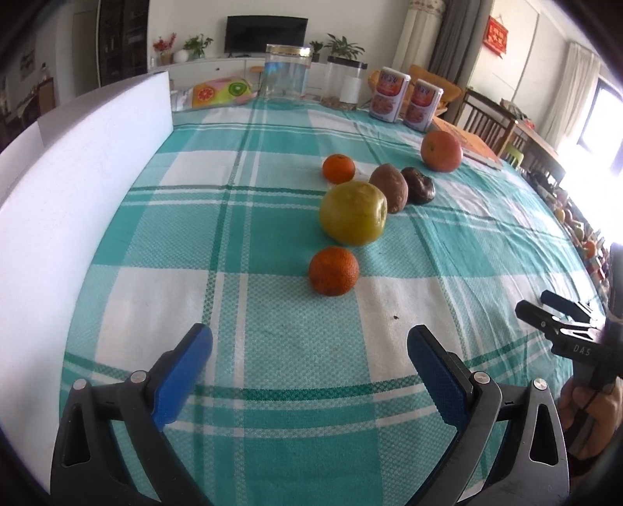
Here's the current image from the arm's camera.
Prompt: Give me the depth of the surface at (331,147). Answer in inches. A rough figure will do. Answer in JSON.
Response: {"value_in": 12}

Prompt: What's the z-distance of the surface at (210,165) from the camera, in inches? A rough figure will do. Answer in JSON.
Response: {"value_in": 9}

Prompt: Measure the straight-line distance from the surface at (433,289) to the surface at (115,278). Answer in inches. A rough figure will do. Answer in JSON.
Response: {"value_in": 10}

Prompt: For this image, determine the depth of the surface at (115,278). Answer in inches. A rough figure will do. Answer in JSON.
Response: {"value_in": 5}

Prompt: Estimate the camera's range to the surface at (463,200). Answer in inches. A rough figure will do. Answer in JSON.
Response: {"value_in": 11}

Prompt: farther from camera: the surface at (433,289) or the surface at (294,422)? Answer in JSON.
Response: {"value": "surface at (433,289)"}

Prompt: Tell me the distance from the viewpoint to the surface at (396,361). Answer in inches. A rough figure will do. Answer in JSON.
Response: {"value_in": 5}

